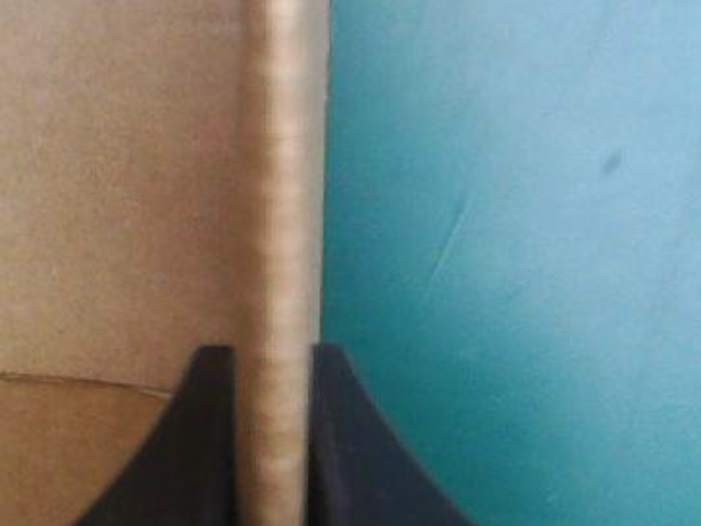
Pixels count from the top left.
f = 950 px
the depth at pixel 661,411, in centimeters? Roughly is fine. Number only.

25

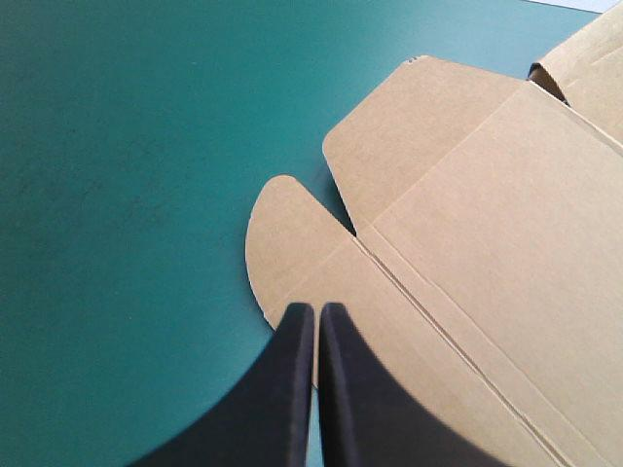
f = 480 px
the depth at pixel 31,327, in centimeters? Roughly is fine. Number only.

40

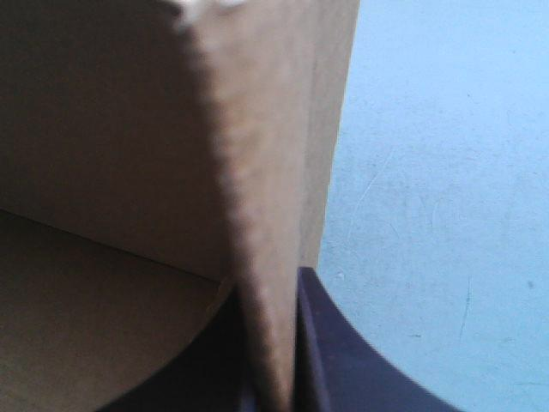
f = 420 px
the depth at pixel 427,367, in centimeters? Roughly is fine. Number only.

21

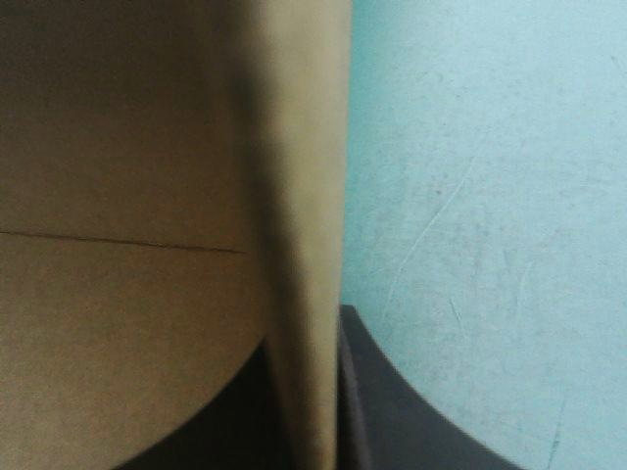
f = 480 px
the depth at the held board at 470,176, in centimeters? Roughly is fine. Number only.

22

